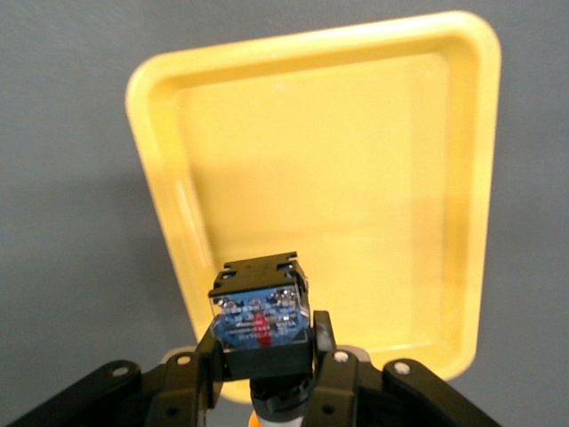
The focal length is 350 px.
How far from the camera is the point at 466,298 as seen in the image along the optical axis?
31.5cm

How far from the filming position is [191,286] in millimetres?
306

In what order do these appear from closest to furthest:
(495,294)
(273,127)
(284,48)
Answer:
(284,48) → (273,127) → (495,294)

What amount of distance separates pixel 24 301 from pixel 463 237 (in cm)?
42.6

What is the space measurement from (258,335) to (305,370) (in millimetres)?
23

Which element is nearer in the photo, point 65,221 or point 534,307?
point 65,221

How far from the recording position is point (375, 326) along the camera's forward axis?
35.6 centimetres

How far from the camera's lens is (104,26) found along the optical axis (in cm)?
25.2

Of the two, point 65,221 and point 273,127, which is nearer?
point 273,127

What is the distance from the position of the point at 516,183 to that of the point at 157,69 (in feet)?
1.011

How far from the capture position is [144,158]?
0.259 meters

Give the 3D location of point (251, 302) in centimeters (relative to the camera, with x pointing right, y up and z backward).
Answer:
(-1.3, -3.2, -12.3)

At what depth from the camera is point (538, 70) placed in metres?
0.267

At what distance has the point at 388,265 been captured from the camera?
0.329 m

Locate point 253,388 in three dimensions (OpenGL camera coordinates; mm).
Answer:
(-13, -70, -137)

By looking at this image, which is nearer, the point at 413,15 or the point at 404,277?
the point at 413,15

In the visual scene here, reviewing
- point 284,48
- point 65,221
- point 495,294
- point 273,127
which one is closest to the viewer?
point 284,48

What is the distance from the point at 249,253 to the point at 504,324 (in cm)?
28.0

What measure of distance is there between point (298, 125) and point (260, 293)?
186 mm

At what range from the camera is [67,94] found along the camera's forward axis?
270 mm

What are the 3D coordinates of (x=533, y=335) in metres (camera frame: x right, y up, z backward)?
(0.265, -0.130, -0.366)

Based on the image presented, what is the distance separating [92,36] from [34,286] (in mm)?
243

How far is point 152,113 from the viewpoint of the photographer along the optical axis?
0.249m
